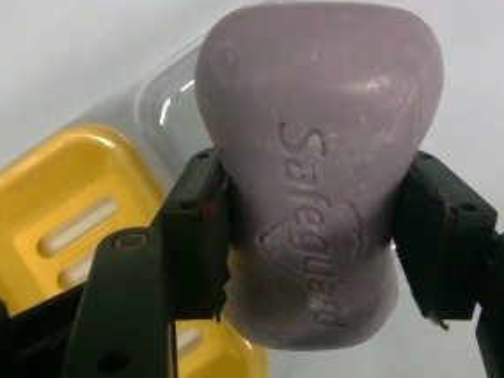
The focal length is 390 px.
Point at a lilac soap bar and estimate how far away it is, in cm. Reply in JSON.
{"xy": [320, 71], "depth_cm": 7.2}
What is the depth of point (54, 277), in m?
0.17
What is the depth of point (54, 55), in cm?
18.2
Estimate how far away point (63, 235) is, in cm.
17.3
